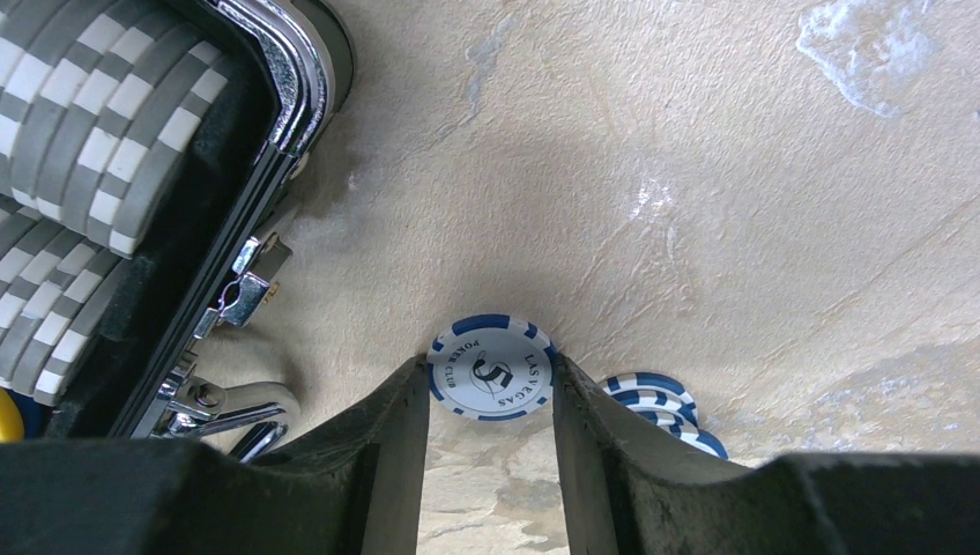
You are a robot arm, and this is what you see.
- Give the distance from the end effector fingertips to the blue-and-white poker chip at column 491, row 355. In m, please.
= 0.005
